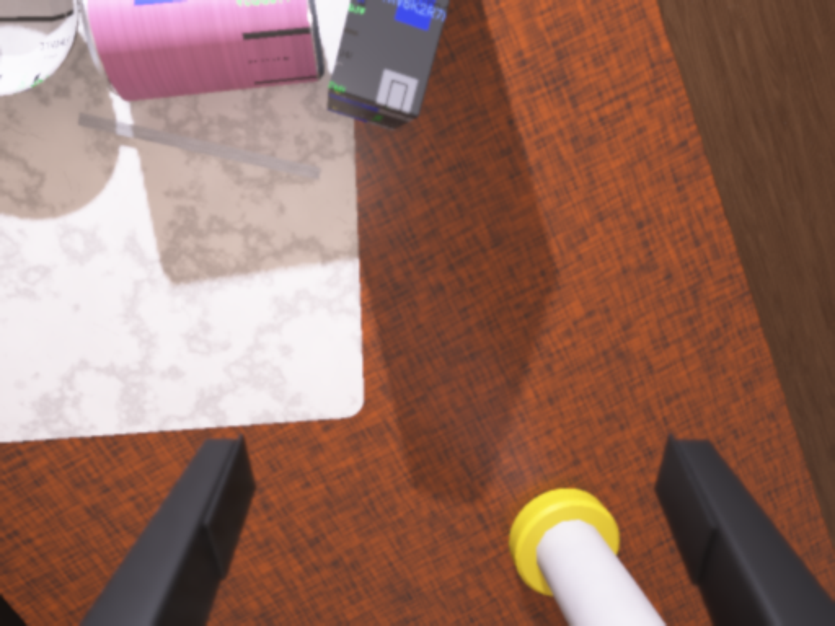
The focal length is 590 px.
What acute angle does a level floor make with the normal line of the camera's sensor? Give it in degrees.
74 degrees.
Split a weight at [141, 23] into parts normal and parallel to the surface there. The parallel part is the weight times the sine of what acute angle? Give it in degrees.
1 degree.
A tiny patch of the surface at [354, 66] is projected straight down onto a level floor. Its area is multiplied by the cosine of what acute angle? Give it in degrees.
0 degrees.
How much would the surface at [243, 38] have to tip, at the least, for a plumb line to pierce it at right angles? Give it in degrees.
21 degrees.
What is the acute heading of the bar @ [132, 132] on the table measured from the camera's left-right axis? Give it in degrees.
13 degrees.
